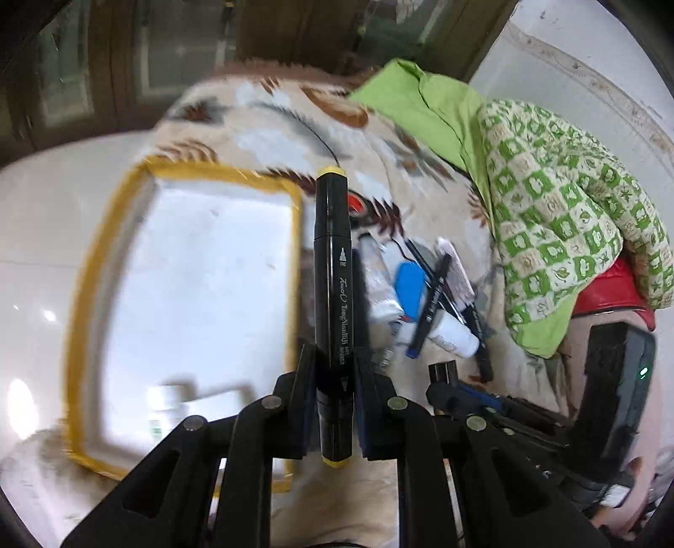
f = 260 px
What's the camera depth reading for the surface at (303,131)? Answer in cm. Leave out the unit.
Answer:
37.2
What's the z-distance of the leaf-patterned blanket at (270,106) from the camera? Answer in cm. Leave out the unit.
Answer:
39.0
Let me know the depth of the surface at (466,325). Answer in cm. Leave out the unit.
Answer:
29.5
